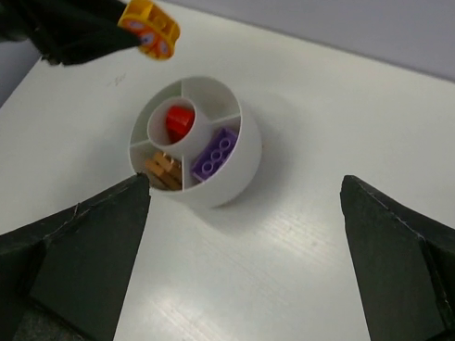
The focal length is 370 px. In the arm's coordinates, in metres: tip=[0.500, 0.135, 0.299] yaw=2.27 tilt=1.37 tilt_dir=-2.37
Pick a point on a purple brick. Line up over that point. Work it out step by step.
Purple brick: at (215, 155)
Going straight down, the gripper lands at: (343, 270)
Gap right in the image ≈ -0.119 m
Gap up in the image ≈ 0.117 m
Image right, in the arm's axes = (cos(yaw), sin(yaw)) = (cos(2.27), sin(2.27)) = (-0.644, 0.765)
Image up, in the arm's axes = (-sin(yaw), cos(yaw)) = (-0.765, -0.644)
Move = gap right × image right + gap up × image up = -0.119 × (-0.644, 0.765) + 0.117 × (-0.765, -0.644) = (-0.013, -0.166) m
Goal = tip + move = (0.500, 0.135) + (-0.013, -0.166) = (0.487, -0.031) m
Length of the move = √((-0.013)² + (-0.166)²) = 0.167 m
Already lined up (within 0.02 m)? 0.167 ≥ 0.02, so no
